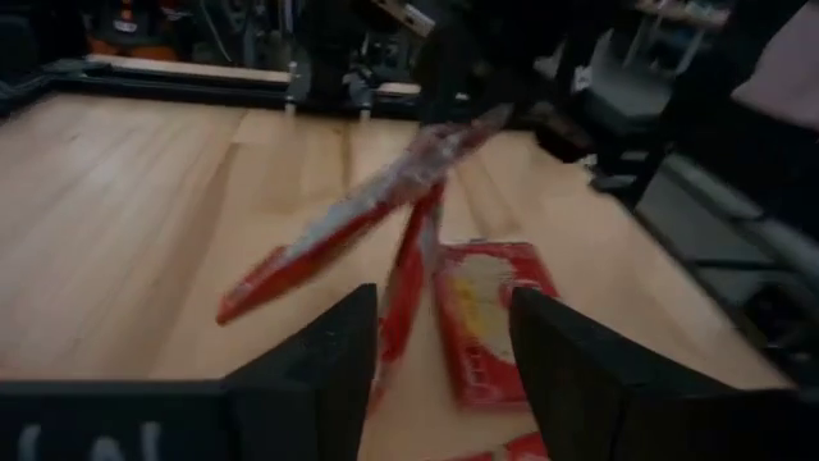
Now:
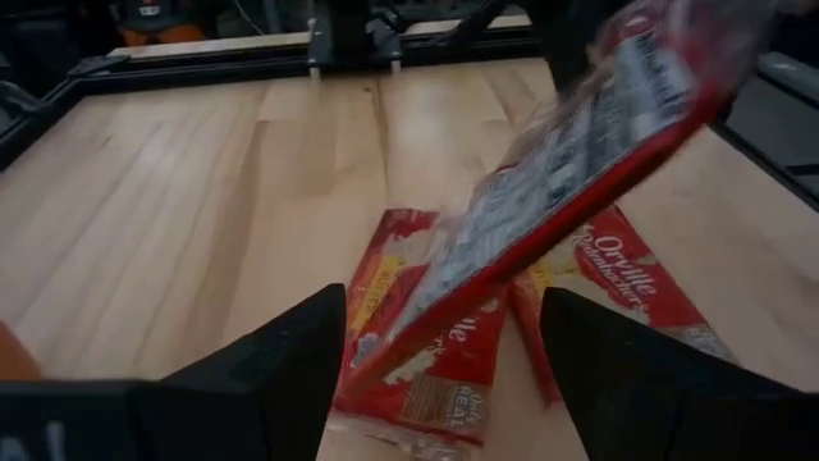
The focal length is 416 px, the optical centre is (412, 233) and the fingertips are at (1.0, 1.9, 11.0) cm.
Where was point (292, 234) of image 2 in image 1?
[252, 244]
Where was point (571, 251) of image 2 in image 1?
[496, 287]
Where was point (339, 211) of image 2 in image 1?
[299, 229]
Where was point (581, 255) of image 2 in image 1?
[504, 291]
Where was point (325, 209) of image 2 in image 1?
[286, 226]
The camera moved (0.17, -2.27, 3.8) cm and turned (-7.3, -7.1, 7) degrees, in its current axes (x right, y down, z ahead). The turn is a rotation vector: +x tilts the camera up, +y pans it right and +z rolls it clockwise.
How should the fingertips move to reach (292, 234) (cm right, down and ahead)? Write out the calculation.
In image 1: (252, 244)
Lens distortion: small
Without the rotation = (252, 244) rotated by (7.3, 7.1, -7) degrees = (308, 207)
Parallax in y = 207 - 234 = -27 px
Pixels from centre = 207 - 233 = -26 px
Depth = (focal length * move down - pixels from centre * move ahead) / parallax = (416 * (-2.27) - (-26) * 3.8) / (-27) = (-944.32 - (-98.8)) / (-27) = -845.52 / (-27) = 31.3 cm
Right of the camera = (x - centre x) * depth / focal length = (292 - 412) * 31.3 / 416 = -9.0 cm
Down from the camera = (y - centre y) * depth / focal length = (234 - 233) * 31.3 / 416 = 0.1 cm
From the fingertips = (right, down, depth) - fingertips = (-9.0, 0.1, 31.3) - (1.0, 1.9, 11.0) = (-10.0, -1.8, 20.3) cm
If I closed now, would that point be between the fingertips? no
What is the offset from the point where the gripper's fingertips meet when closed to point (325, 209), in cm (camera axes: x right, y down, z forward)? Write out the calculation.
In image 1: (286, 226)
Lens distortion: small
Without the rotation = (286, 226) rotated by (7.3, 7.1, -7) degrees = (337, 186)
Parallax in y = 186 - 209 = -23 px
Pixels from centre = 186 - 233 = -47 px
Depth = (focal length * move down - pixels from centre * move ahead) / parallax = (416 * (-2.27) - (-47) * 3.8) / (-23) = (-944.32 - (-178.6)) / (-23) = -765.72 / (-23) = 33.3 cm
Right of the camera = (x - centre x) * depth / focal length = (325 - 412) * 33.3 / 416 = -7.0 cm
Down from the camera = (y - centre y) * depth / focal length = (209 - 233) * 33.3 / 416 = -1.9 cm
From the fingertips = (right, down, depth) - fingertips = (-7.0, -1.9, 33.3) - (1.0, 1.9, 11.0) = (-8.0, -3.8, 22.3) cm
If I closed now, would that point be between the fingertips? no
